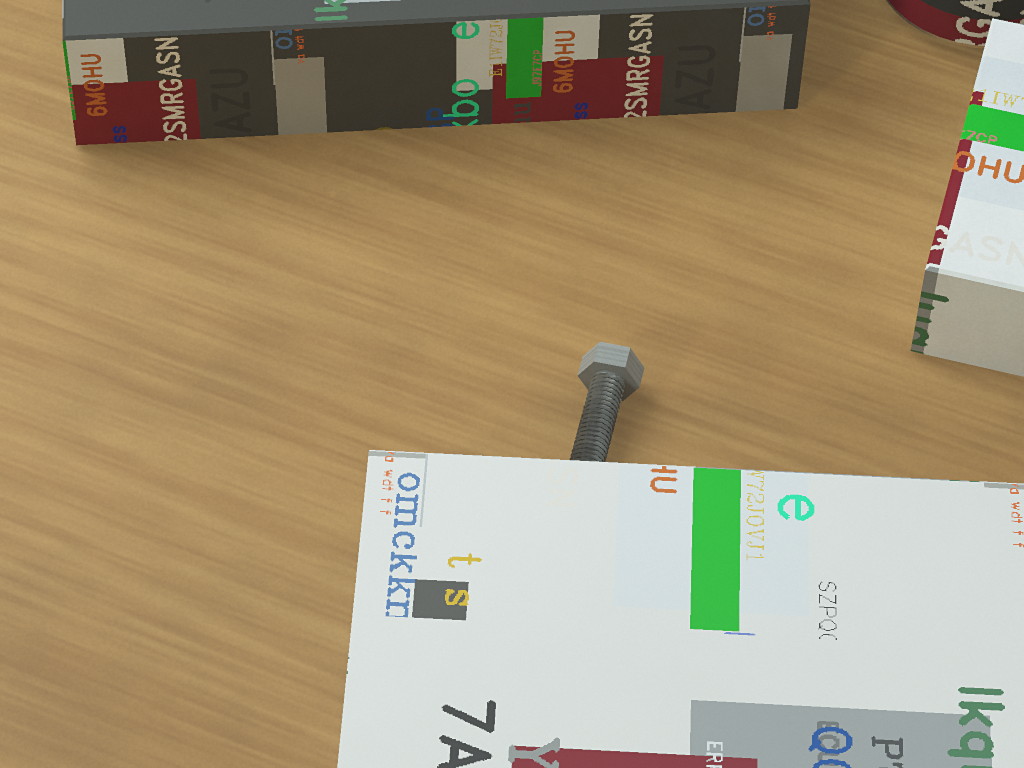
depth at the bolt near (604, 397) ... 28.6 inches.
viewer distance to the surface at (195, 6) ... 30.0 inches.
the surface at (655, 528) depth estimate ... 26.8 inches.
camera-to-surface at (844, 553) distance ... 26.7 inches.
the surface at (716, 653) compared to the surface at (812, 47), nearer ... The surface at (716, 653).
